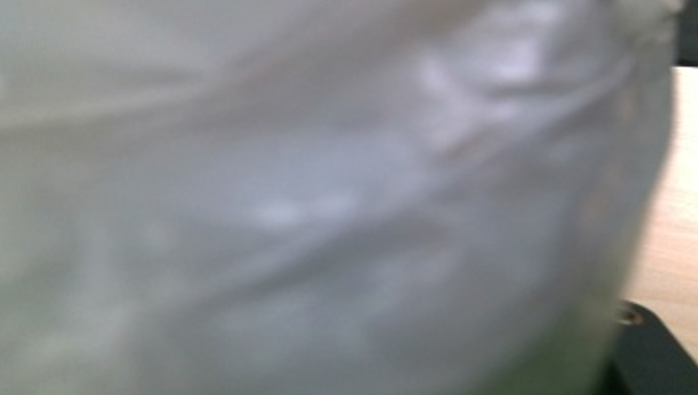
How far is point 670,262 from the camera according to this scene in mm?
224

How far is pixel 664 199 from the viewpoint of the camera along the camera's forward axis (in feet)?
0.838

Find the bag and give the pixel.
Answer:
(272, 215)

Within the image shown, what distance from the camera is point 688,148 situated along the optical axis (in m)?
0.281

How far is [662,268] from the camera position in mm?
223

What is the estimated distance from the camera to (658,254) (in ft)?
0.752

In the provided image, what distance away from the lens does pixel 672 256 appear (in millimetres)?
227
